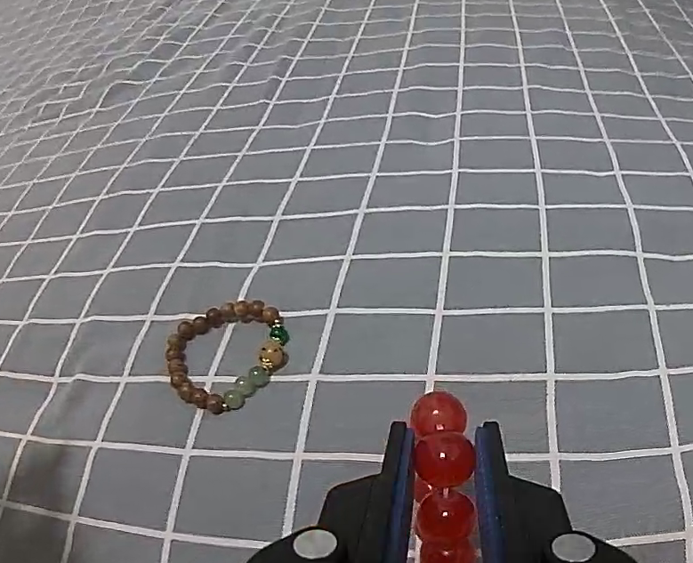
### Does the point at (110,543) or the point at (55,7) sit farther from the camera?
point at (55,7)

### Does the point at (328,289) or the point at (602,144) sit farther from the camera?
point at (602,144)

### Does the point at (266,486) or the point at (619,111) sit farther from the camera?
point at (619,111)

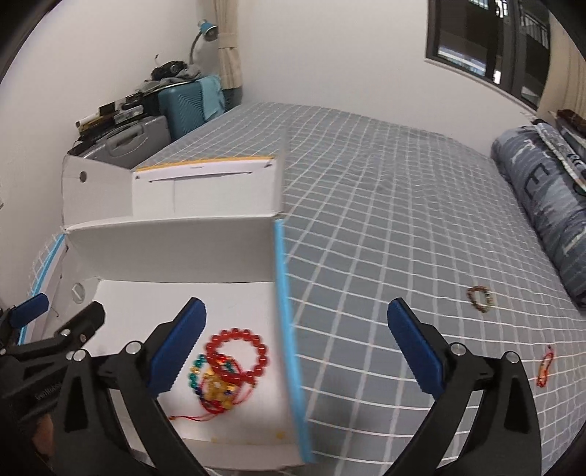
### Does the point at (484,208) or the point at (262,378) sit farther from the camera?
point at (484,208)

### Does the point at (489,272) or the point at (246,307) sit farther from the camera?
point at (489,272)

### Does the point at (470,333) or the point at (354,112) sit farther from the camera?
point at (354,112)

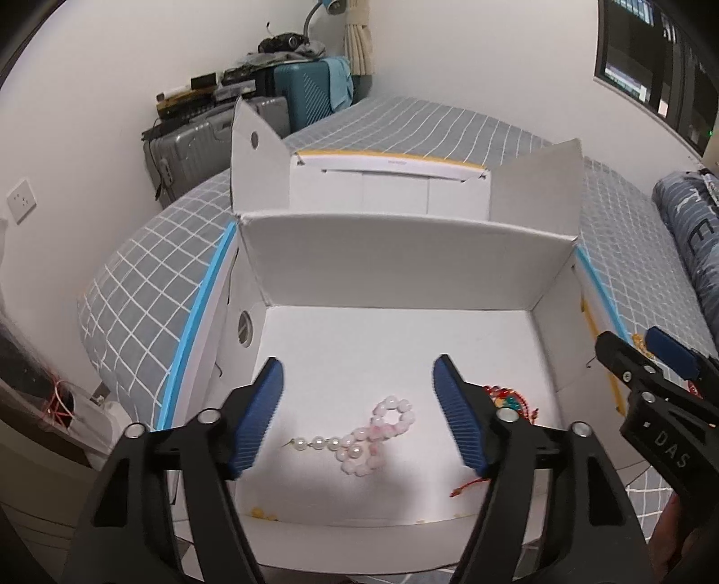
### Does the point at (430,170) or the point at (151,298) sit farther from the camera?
point at (430,170)

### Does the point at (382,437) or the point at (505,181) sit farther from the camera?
point at (505,181)

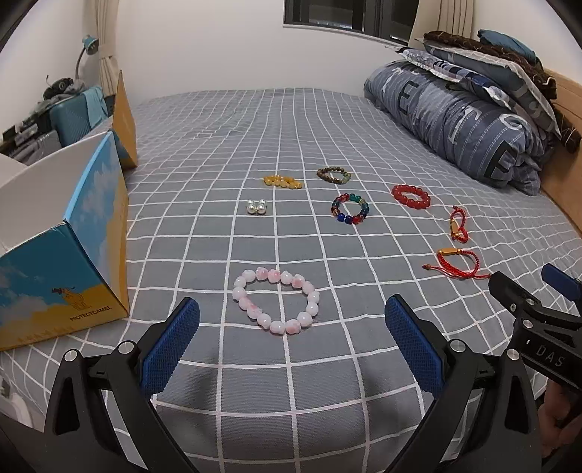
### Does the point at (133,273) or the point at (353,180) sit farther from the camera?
point at (353,180)

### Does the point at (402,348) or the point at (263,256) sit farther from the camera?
point at (263,256)

